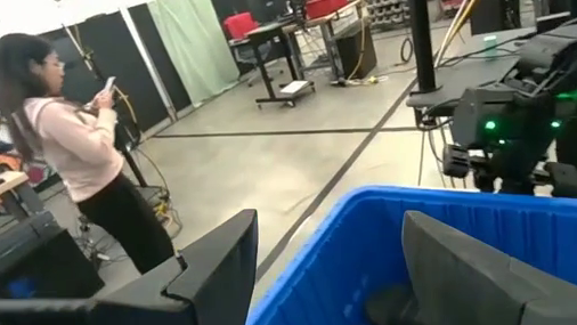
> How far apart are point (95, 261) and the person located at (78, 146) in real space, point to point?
approximately 1.50 meters
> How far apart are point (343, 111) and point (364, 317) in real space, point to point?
approximately 3.28 meters
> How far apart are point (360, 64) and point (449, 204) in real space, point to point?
approximately 4.18 meters
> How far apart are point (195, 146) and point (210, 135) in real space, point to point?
approximately 0.27 meters
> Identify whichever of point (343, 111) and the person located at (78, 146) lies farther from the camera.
point (343, 111)
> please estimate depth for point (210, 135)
approximately 4.49 meters
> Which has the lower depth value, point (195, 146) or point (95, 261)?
point (95, 261)
